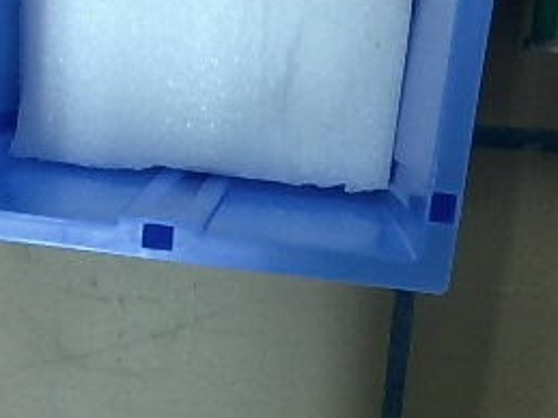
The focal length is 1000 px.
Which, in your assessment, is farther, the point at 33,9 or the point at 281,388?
the point at 281,388

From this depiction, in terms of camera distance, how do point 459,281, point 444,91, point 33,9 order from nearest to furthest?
point 444,91
point 33,9
point 459,281

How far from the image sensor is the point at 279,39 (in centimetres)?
43.5

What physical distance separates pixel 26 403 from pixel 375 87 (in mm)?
233

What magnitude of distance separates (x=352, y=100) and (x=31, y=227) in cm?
16.2

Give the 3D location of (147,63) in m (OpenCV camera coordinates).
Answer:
(-0.057, -0.062, 0.437)

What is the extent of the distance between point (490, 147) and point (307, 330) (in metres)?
0.124

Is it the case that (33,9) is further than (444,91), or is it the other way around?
(33,9)

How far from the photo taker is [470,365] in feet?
1.605

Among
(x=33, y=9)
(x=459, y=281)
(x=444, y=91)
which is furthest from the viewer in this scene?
(x=459, y=281)

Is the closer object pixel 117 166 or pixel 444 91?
pixel 444 91

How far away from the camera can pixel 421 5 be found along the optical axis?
41.4 cm

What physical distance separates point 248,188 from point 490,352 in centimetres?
14.8

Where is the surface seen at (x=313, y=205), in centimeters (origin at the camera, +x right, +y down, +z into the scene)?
(1.5, -0.1, 42.8)

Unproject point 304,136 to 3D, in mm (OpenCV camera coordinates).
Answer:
(11, -31, 442)

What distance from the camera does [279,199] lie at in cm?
42.7

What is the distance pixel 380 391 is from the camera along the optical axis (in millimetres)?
492

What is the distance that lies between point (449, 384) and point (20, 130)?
0.778 ft

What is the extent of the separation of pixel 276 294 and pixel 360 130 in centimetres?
9.5

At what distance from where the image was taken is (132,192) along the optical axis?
0.404 m

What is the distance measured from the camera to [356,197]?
448 millimetres

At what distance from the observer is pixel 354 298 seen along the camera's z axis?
0.485m

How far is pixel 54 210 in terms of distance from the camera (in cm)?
35.4
